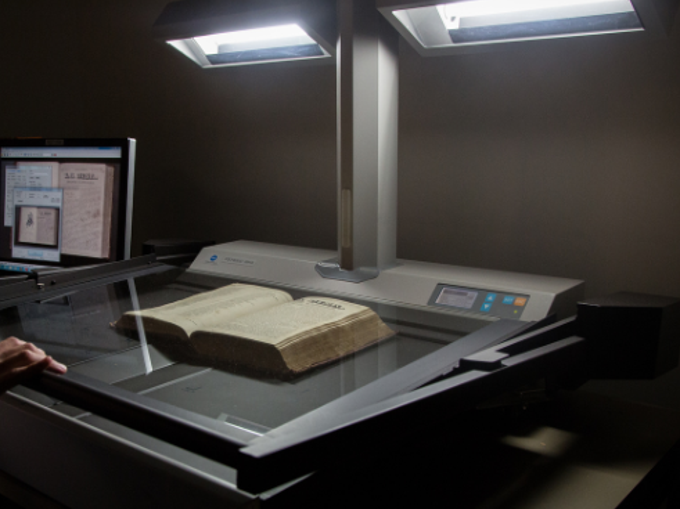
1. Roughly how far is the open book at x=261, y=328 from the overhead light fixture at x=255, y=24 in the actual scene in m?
0.59 m
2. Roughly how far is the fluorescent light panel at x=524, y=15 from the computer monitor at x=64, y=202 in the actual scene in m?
1.13 m
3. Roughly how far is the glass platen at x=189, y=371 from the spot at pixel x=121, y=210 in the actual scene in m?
0.88 m
